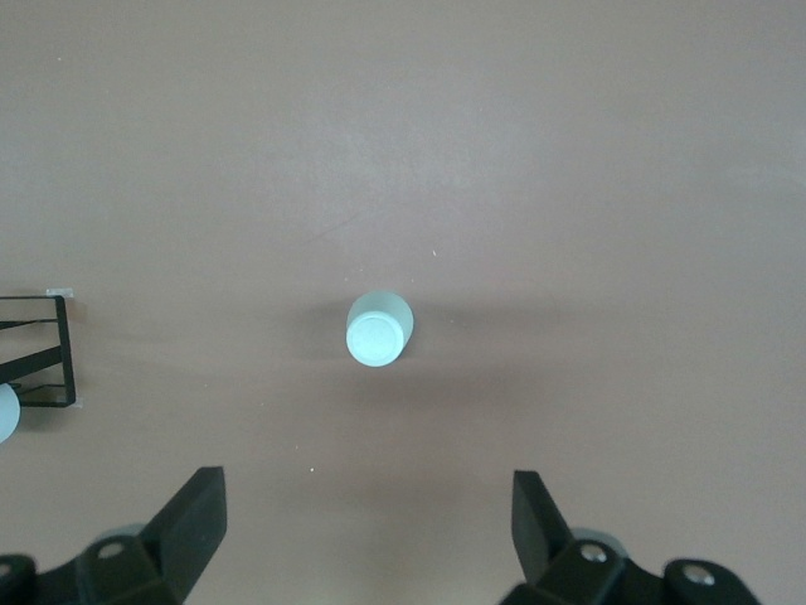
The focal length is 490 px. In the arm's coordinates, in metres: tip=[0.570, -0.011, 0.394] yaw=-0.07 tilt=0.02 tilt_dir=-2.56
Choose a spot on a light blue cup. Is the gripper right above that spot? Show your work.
Light blue cup: at (379, 318)
Going straight down, the gripper lands at: (397, 323)
Offset right in the picture: about -0.017 m
Offset up in the picture: about 0.006 m
Picture right, in the arm's axes = (cos(yaw), sin(yaw)) = (cos(-0.07), sin(-0.07)) = (0.998, -0.070)
Picture up, in the arm's axes = (-sin(yaw), cos(yaw)) = (0.070, 0.998)
Move = offset right * picture right + offset up * picture up = -0.017 * (0.998, -0.070) + 0.006 * (0.070, 0.998) = (-0.017, 0.007) m
Goal = tip + move = (0.570, -0.011) + (-0.017, 0.007) = (0.553, -0.004) m
Length of the move = sqrt((-0.017)^2 + 0.007^2) = 0.018 m
Lined up (within 0.02 m)? 0.018 < 0.02, so yes
